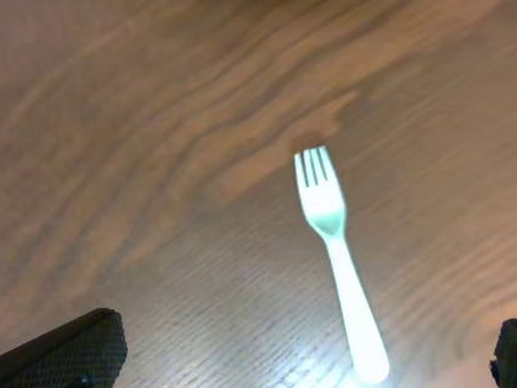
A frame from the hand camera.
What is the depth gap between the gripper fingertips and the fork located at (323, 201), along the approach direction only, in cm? Roughly 15.5 centimeters ahead of the tips.
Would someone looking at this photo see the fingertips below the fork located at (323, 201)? Yes.
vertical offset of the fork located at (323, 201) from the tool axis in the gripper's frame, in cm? Go 3.3 centimeters down.
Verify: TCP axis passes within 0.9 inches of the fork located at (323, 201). No.
